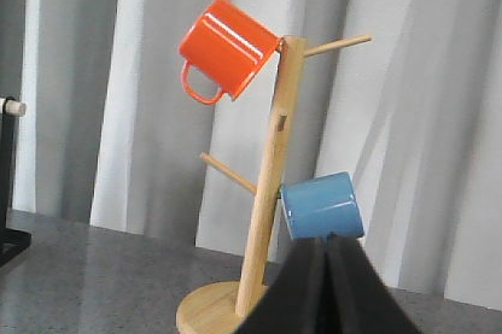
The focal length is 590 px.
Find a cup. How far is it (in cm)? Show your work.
Position in the image: (226, 45)
Opposite edges: (188, 32), (251, 79)
Size in the image = √((251 − 188)² + (79 − 32)²) = 79 px
Physical size ≈ 6.8 cm
Distance = focal length × physical size / size in the image = 590 × 6.8 / 79 = 50.8 cm
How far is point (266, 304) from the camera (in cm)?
8.6
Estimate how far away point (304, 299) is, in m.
0.087
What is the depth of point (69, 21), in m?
0.711
